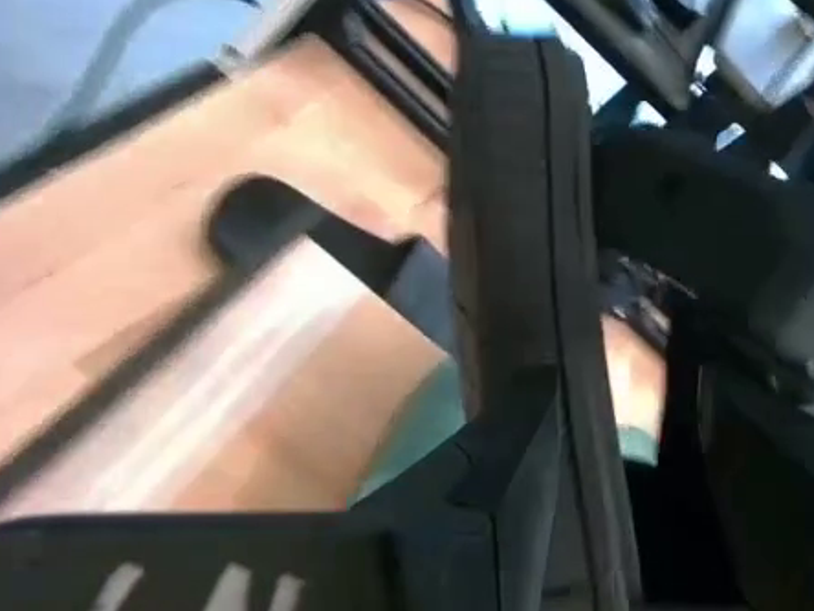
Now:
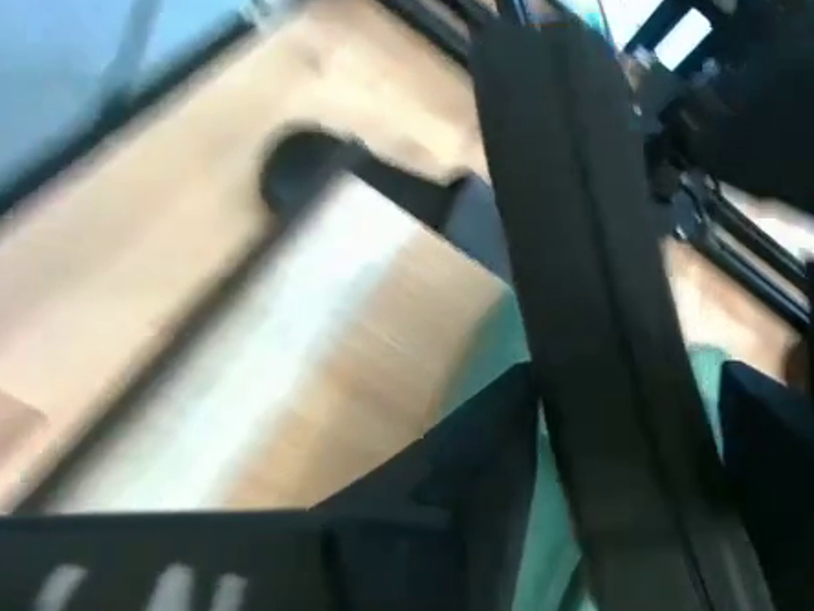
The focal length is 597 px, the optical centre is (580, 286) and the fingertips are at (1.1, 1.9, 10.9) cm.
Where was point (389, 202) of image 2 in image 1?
[337, 263]
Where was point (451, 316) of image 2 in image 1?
[389, 382]
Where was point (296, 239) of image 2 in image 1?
[244, 292]
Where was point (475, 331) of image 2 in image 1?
[411, 399]
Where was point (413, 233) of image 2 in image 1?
[357, 296]
